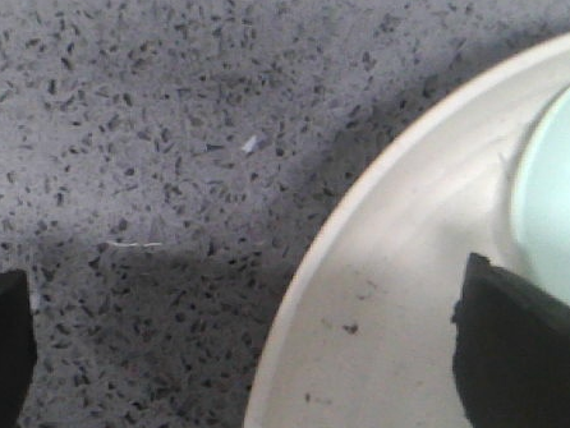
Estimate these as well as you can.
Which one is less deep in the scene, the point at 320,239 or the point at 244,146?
The point at 320,239.

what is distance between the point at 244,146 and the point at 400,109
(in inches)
1.5 in.

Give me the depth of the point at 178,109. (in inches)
5.5 in.

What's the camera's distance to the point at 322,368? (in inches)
5.6 in.

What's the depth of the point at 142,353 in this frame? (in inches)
5.5 in.

